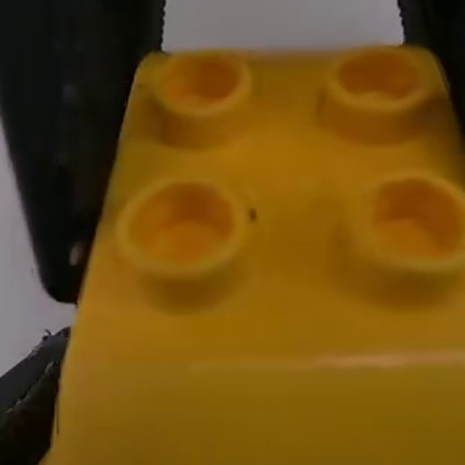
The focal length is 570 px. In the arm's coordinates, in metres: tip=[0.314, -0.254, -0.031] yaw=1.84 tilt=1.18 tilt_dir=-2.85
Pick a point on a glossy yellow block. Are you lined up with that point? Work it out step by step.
Glossy yellow block: at (287, 238)
Going straight down, the gripper lands at: (257, 362)
Gap right in the image ≈ 0.004 m
Gap up in the image ≈ -0.011 m (measured parallel to the ground, though from here the point appears above the landing spot)
Image right, in the arm's axes = (cos(yaw), sin(yaw)) = (cos(1.84), sin(1.84)) = (-0.266, 0.964)
Image up, in the arm's axes = (-sin(yaw), cos(yaw)) = (-0.964, -0.266)
Move = gap right * image right + gap up * image up = 0.004 * (-0.266, 0.964) + (-0.011) * (-0.964, -0.266) = (0.010, 0.007) m
New position = tip + move = (0.314, -0.254) + (0.010, 0.007) = (0.324, -0.247) m
Distance to move = sqrt(0.010^2 + 0.007^2) = 0.012 m
Lined up (within 0.02 m)? 0.012 < 0.02, so yes
